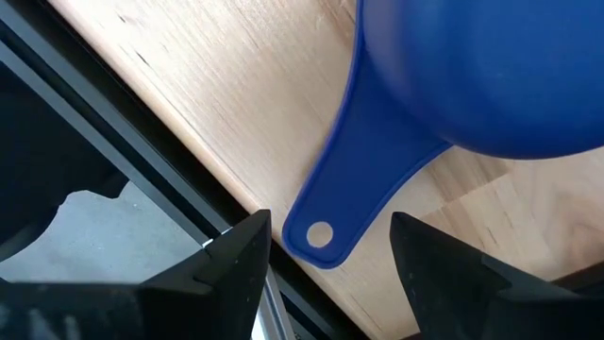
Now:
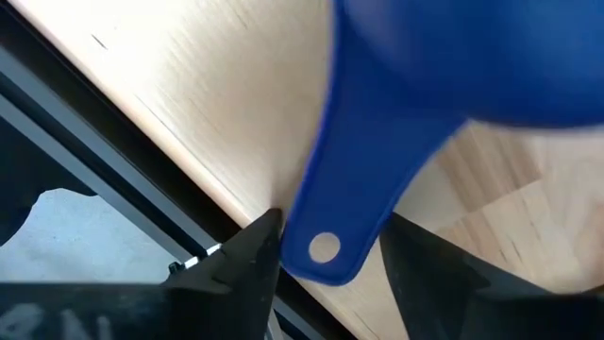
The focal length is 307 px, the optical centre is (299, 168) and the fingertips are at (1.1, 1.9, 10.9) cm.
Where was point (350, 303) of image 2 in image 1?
[346, 285]
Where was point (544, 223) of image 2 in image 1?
[515, 212]
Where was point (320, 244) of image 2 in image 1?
[316, 231]
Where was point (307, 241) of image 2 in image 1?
[305, 227]
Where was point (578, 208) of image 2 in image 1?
[543, 199]
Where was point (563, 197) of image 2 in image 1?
[530, 189]
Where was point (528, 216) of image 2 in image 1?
[500, 206]
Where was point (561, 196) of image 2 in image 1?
[527, 188]
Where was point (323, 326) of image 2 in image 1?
[324, 309]
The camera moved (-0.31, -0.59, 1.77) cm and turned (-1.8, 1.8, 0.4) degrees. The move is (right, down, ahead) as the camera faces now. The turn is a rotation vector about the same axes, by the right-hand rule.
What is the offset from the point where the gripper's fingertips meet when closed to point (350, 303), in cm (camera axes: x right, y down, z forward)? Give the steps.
Same point in image 1: (346, 285)
Lens distortion: small
Corrected for the turn = (346, 285) rotated by (1.8, -1.8, -0.4) degrees = (336, 273)
Shift in y = 273 − 303 = -30 px
Pixels from centre = 273 − 168 = 105 px
Depth = (focal length × move down − pixels from centre × move ahead) ÷ shift = (307 × (-0.59) − 105 × 1.77) ÷ (-30) = (-181.13 − 185.85) ÷ (-30) = -366.98 ÷ (-30) = 12.2 cm
Right of the camera = (x − centre x) × depth ÷ focal length = (350 − 299) × 12.2 ÷ 307 = 2.0 cm
Down from the camera = (y − centre y) × depth ÷ focal length = (303 − 168) × 12.2 ÷ 307 = 5.4 cm
Offset = (right, down, depth) − fingertips = (2.0, 5.4, 12.2) − (1.1, 1.9, 10.9) = (0.9, 3.5, 1.3) cm
Is that point where the fingertips would close? no
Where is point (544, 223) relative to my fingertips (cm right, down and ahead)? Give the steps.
Same point in image 1: (515, 212)
Lens distortion: small
Corrected for the turn = (515, 212) rotated by (1.8, -1.8, -0.4) degrees = (500, 200)
Shift in x = 500 − 544 = -44 px
Pixels from centre = 500 − 299 = 201 px
Depth = (focal length × move right − pixels from centre × move ahead) ÷ shift = (307 × (-0.31) − 201 × 1.77) ÷ (-44) = (-95.17 − 355.77) ÷ (-44) = -450.94 ÷ (-44) = 10.2 cm
Right of the camera ≈ 8.3 cm
Down from the camera ≈ 1.8 cm
Offset = (right, down, depth) − fingertips = (8.3, 1.8, 10.2) − (1.1, 1.9, 10.9) = (7.2, -0.1, -0.7) cm
Is that point where the fingertips would close? no
